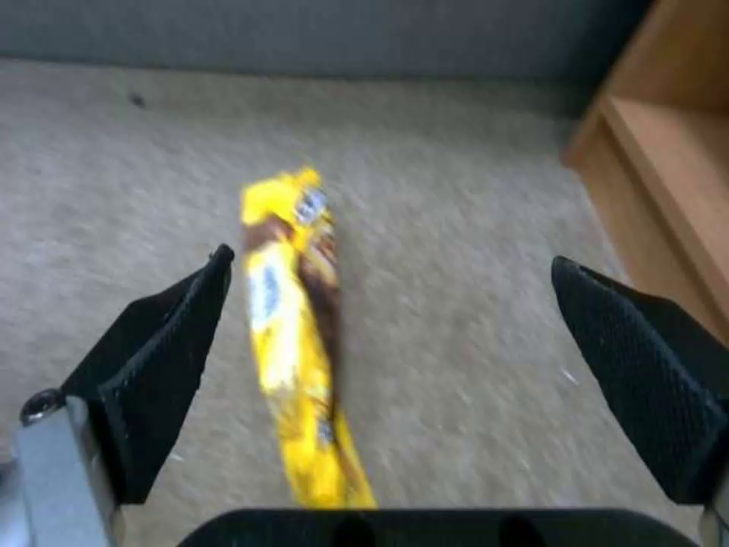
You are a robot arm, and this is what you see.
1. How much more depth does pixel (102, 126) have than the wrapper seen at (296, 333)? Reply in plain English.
The additional distance from the camera to pixel (102, 126), beyond the wrapper seen at (296, 333), is 8.4cm.
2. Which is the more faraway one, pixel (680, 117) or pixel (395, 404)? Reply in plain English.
Between pixel (680, 117) and pixel (395, 404), the one lying at greater depth is pixel (680, 117).
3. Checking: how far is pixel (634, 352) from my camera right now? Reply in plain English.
The z-distance from the camera to pixel (634, 352) is 8.6cm.
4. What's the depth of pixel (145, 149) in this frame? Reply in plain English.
The distance from the camera to pixel (145, 149) is 30.1cm.
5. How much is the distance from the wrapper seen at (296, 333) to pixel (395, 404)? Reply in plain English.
A string stretched from the wrapper seen at (296, 333) to pixel (395, 404) would measure 7.9cm.
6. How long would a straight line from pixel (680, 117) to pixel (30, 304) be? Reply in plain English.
Pixel (30, 304) lies at a distance from pixel (680, 117) of about 56.0cm.
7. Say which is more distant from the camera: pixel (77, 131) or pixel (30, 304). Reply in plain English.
Between pixel (77, 131) and pixel (30, 304), the one lying at greater depth is pixel (77, 131).
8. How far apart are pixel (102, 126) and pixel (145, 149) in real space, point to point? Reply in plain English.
In the real scene, pixel (102, 126) and pixel (145, 149) are separated by 3.9cm, point to point.
